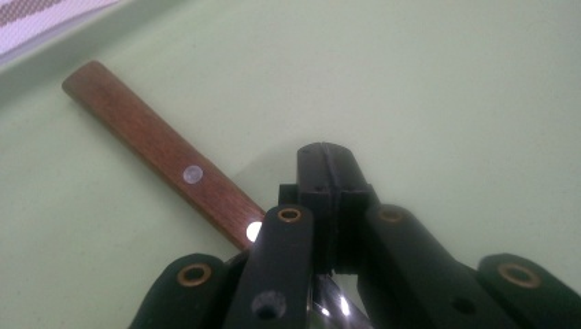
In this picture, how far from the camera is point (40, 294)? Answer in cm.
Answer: 8.7 cm
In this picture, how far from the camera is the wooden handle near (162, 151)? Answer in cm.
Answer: 10.4 cm
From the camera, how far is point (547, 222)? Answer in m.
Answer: 0.122 m
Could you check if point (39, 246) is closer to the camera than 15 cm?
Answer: Yes
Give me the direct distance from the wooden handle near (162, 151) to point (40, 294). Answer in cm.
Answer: 5.4 cm
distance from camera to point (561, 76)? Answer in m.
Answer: 0.151 m
